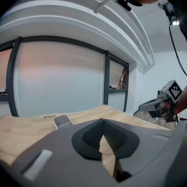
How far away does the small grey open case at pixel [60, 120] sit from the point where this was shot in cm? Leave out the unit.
31.4
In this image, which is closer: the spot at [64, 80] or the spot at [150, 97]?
spot at [64, 80]
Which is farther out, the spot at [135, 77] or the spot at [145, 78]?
spot at [145, 78]
